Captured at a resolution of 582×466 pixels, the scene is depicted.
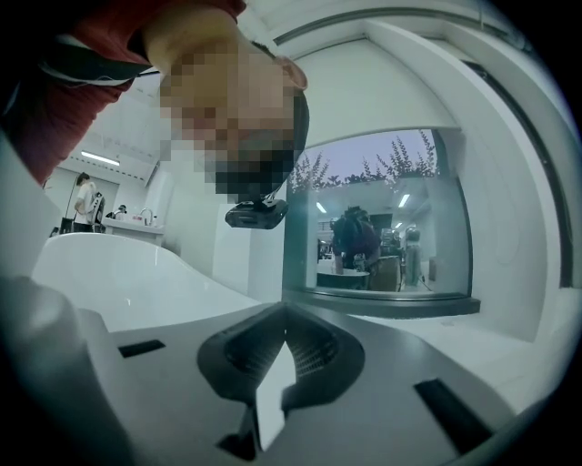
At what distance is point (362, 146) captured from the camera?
1.516 feet

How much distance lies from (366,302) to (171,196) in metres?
2.261

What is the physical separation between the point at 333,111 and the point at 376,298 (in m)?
0.857

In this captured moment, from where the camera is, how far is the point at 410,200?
1.468ft

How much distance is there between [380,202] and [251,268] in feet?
1.849

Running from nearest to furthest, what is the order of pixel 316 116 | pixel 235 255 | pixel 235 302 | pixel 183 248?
pixel 235 302 → pixel 235 255 → pixel 316 116 → pixel 183 248

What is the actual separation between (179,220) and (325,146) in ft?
4.595

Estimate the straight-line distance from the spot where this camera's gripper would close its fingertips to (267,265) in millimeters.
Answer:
397

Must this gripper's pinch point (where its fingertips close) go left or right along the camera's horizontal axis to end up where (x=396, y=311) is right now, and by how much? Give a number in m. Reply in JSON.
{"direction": "right", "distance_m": 0.408}

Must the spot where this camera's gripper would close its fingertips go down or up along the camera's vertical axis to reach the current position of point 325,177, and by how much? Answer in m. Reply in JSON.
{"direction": "up", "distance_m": 0.313}

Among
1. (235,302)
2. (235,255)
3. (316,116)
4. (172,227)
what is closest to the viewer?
(235,302)

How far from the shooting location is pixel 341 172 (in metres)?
0.537

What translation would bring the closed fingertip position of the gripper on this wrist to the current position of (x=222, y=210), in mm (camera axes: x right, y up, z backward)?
(-257, 150, -407)

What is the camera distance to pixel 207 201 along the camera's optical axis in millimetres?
921

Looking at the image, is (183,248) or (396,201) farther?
(183,248)

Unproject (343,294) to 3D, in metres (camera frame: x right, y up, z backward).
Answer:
(0.247, -0.267, -0.565)

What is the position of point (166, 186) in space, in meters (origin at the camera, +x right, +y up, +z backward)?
(-1.628, 0.656, -1.426)

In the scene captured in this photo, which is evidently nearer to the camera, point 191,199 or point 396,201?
point 396,201

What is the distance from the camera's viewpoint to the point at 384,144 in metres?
0.426

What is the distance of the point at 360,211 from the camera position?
553 mm

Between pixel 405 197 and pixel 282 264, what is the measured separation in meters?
0.594

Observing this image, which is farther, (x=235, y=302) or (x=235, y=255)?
(x=235, y=255)

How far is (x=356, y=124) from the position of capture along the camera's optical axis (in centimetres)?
43.4

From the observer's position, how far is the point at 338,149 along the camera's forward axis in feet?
1.653

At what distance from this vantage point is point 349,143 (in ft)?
1.558

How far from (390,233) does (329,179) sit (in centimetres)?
35.3

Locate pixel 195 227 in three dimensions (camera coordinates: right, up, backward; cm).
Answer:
(-71.3, 5.4, -94.4)
